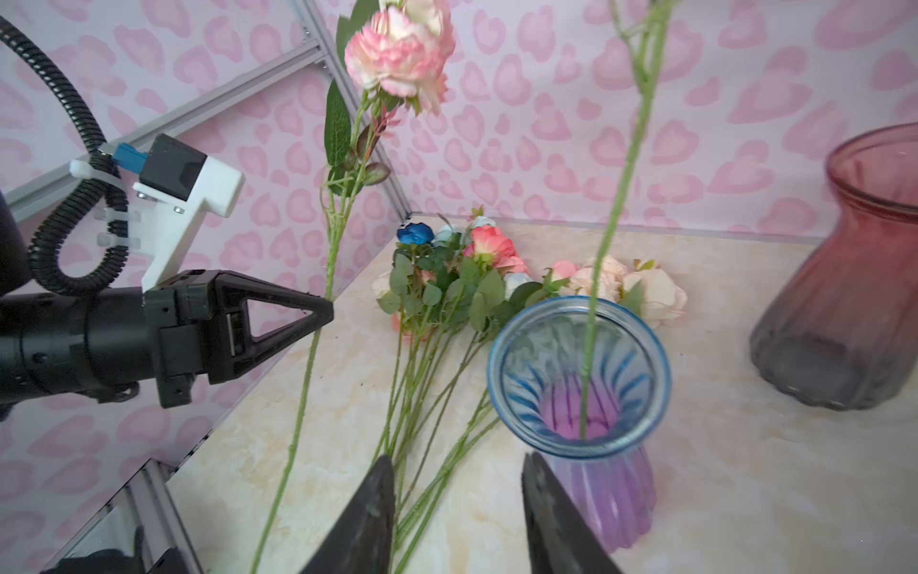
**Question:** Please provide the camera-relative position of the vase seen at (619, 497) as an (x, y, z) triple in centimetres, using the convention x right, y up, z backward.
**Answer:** (11.9, -14.2, -23.3)

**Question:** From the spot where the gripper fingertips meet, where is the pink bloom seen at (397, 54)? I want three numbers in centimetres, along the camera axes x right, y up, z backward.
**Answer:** (-3.8, 19.5, -11.7)

